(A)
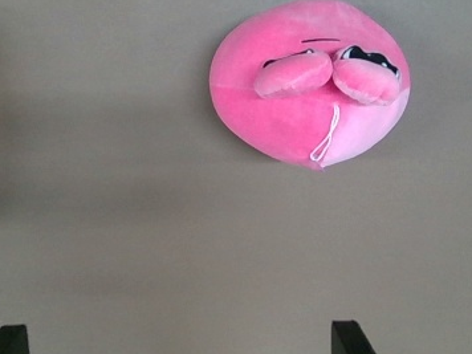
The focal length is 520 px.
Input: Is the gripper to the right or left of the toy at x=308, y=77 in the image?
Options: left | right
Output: left
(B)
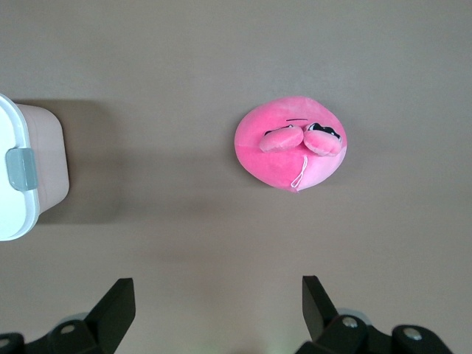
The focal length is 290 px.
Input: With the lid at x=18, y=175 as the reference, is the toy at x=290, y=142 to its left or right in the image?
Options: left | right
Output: right
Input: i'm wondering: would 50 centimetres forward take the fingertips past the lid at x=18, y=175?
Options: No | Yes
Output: Yes
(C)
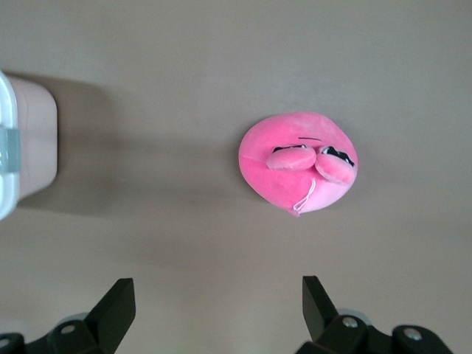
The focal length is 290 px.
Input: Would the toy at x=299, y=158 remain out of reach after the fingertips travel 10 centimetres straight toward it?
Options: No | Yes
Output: Yes
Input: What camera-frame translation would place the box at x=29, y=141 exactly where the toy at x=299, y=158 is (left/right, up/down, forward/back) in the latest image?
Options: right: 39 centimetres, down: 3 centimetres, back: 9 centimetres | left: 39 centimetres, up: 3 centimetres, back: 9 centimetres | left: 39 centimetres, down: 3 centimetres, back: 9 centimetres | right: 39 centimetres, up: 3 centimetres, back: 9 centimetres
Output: right: 39 centimetres, down: 3 centimetres, back: 9 centimetres
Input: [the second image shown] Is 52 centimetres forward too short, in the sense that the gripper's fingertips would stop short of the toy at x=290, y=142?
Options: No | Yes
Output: No
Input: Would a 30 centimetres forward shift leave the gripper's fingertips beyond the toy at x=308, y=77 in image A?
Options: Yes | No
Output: Yes
